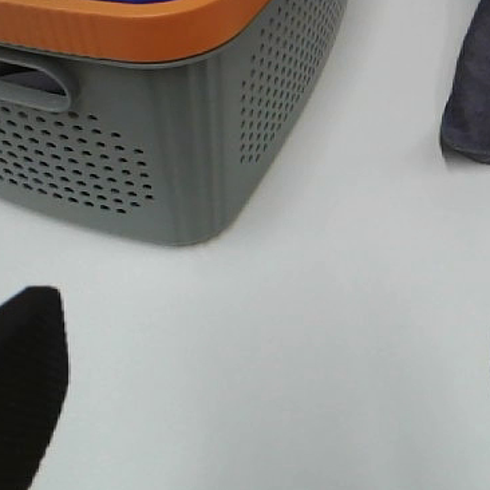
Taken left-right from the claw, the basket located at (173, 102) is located 0.047 m left.
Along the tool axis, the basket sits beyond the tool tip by 0.197 m.
